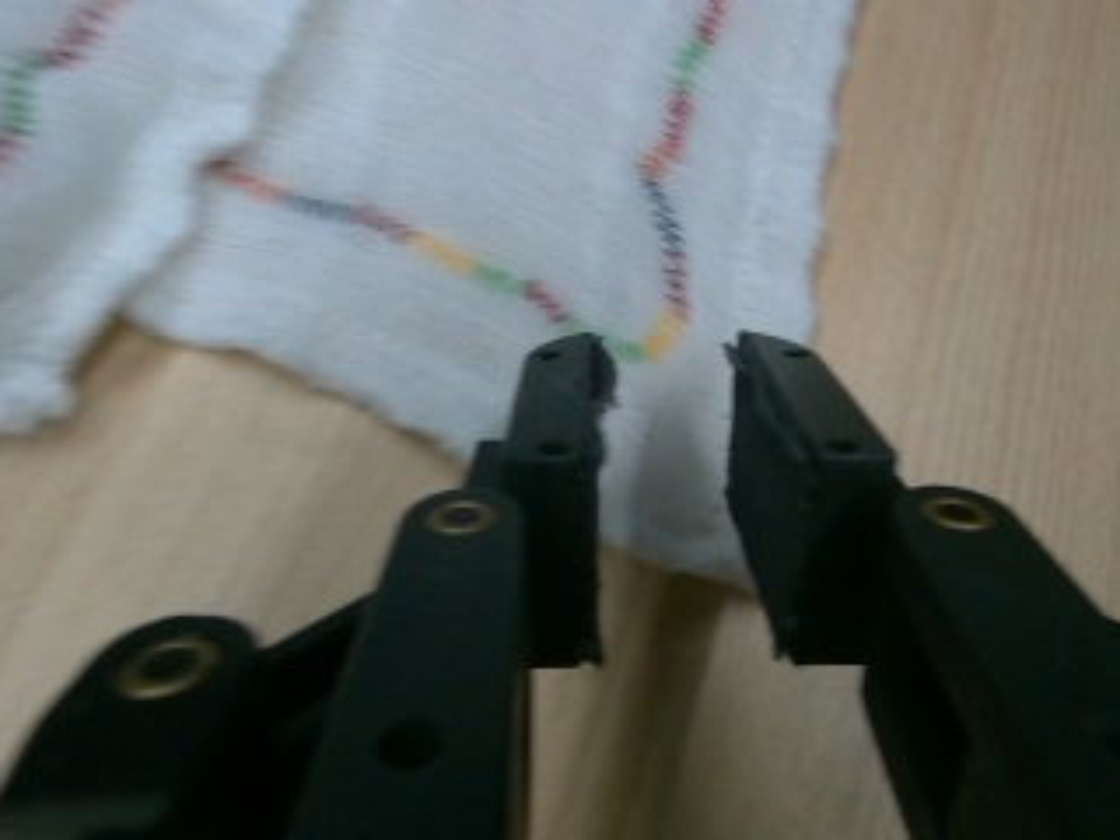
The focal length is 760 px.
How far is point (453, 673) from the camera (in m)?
0.057
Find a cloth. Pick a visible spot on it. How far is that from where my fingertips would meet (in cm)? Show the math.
Where the fingertips would meet: pixel (684, 434), depth: about 11.2 cm
Cloth: pixel (526, 173), depth: about 13.0 cm
Forward = object depth - fingertip depth = 13.0 - 11.2 = 1.8 cm
Right of the fingertips: about -2.5 cm
Down from the fingertips: about -4.4 cm
Distance = sqrt(forward^2 + right^2 + down^2) = sqrt(1.8^2 + (-2.5)^2 + (-4.4)^2) = 5.4 cm
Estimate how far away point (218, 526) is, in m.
0.112
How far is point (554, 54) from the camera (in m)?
0.140
